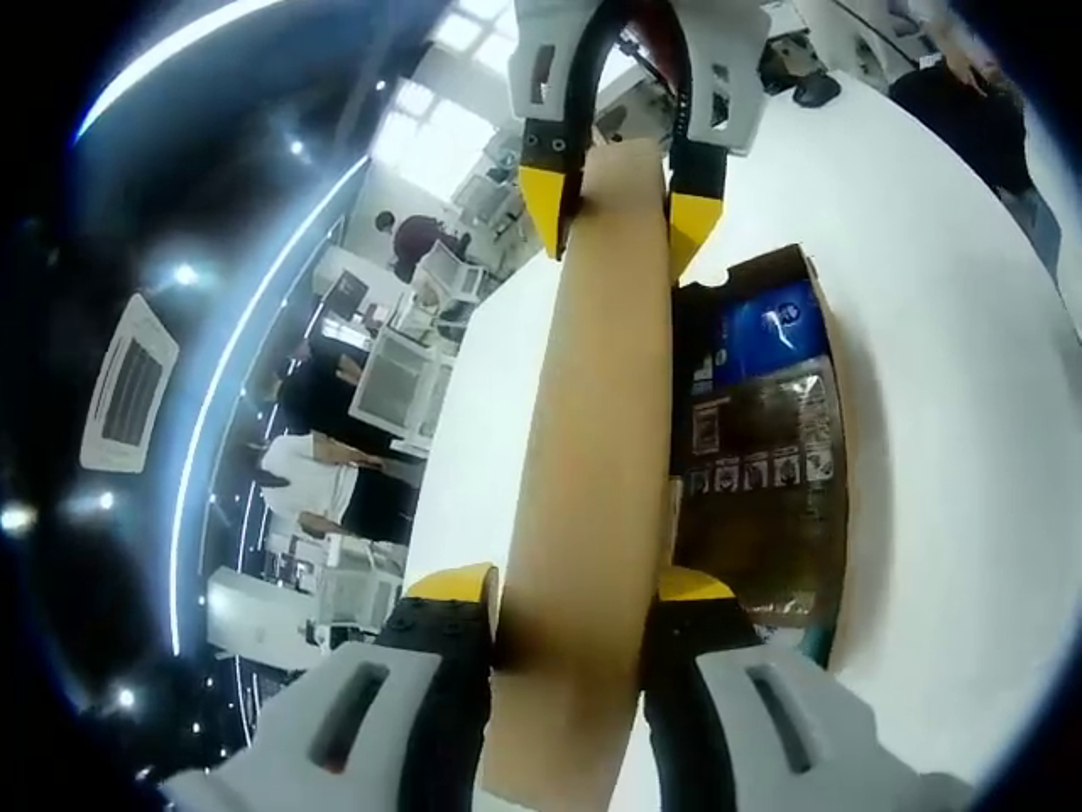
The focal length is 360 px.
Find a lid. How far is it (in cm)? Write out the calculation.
Location: (584, 442)
Edge pixels: (525, 462), (666, 489)
Size in the image = √((666 − 525)² + (489 − 462)²) = 144 px
True size ≈ 4.0 cm
Depth = focal length × true size ÷ size in the image = 360 × 4.0 ÷ 144 = 10.0 cm
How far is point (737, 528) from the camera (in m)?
0.189
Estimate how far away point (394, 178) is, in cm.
403.2
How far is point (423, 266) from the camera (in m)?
2.615
